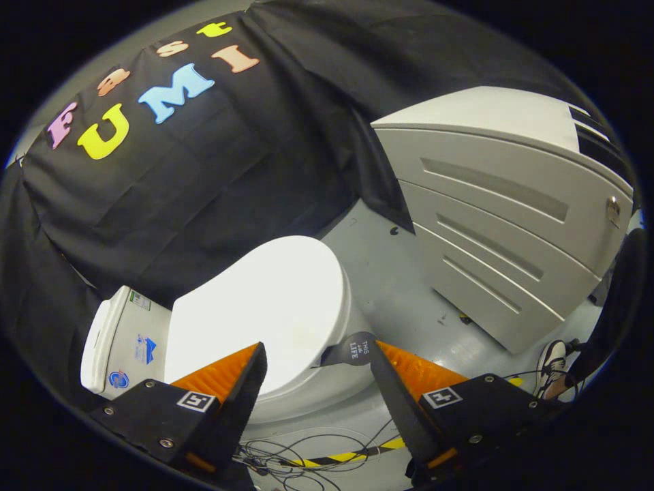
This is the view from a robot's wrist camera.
distance from camera to the grey drawer cabinet at (491, 224)? (Unit: cm)
Answer:
23.0 cm
How far away does pixel (360, 99) sit from the point where this was shot? (Unit: cm)
Answer:
73.6 cm
please estimate depth for pixel (396, 144)
(Unit: cm)
Answer:
28.2 cm
How far away from the viewer does pixel (229, 333) sit? (Unit: cm)
Answer:
29.8 cm
Please tell me the depth of pixel (357, 206) as seen from the camera. (Unit: cm)
Answer:
118.1 cm
